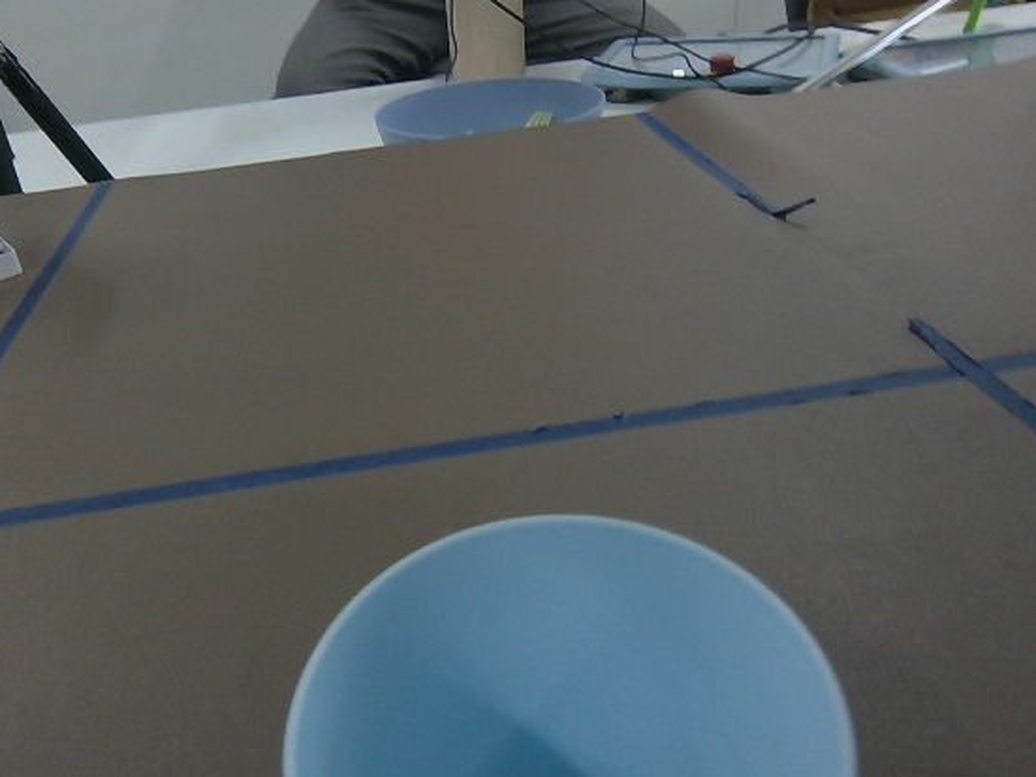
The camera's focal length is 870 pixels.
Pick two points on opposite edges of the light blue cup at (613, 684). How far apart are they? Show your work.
Real size ≈ 8.3 cm
Endpoints: (299, 684), (837, 684)
Apparent size = 837 − 299 = 538 px
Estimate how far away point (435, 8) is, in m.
1.386
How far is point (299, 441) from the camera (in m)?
0.331
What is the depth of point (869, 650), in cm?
22.5
